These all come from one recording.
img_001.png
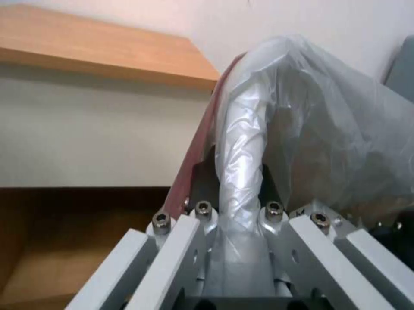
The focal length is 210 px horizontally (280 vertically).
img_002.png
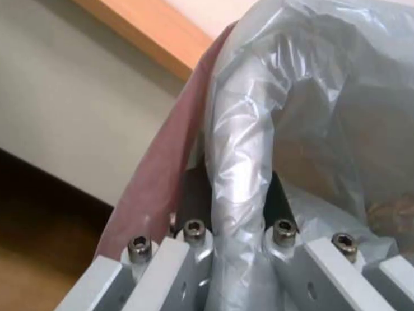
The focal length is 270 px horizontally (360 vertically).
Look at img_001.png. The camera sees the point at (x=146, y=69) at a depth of 11.0 inches.
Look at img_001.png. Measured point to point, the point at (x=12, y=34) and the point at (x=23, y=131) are 4.0 inches apart.
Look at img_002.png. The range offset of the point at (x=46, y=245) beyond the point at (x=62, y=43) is 9.6 inches.
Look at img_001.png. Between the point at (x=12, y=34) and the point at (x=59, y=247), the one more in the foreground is the point at (x=12, y=34).
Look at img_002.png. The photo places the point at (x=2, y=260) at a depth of 16.6 inches.
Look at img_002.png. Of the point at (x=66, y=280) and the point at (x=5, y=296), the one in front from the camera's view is the point at (x=5, y=296).
